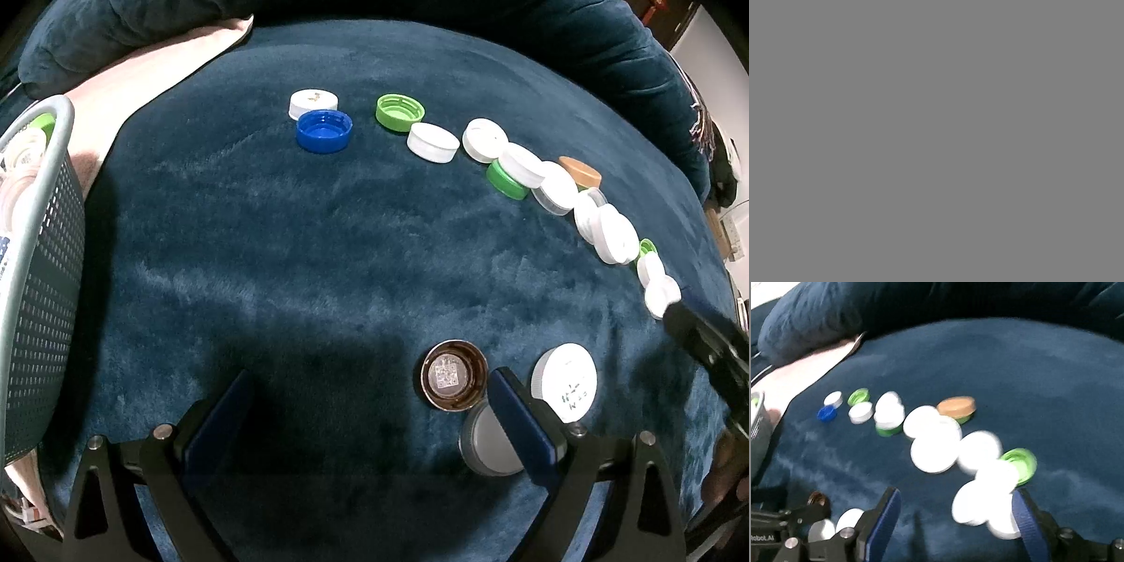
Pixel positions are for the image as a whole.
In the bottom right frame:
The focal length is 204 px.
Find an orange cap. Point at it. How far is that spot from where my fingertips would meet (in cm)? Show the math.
Where the fingertips would meet: at (954, 499), depth ≈ 12.9 cm
Orange cap: at (956, 406), depth ≈ 20.0 cm
Forward = object depth - fingertip depth = 20.0 - 12.9 = 7.1 cm
Right of the fingertips ≈ 0.3 cm
Down from the fingertips ≈ -7.3 cm
Straight-line distance = sqrt(forward^2 + right^2 + down^2) = sqrt(7.1^2 + 0.3^2 + (-7.3)^2) = 10.2 cm
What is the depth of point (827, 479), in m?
0.19
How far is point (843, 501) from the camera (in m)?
0.17
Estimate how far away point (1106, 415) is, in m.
0.20
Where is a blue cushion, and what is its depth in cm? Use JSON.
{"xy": [956, 282], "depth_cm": 33.7}
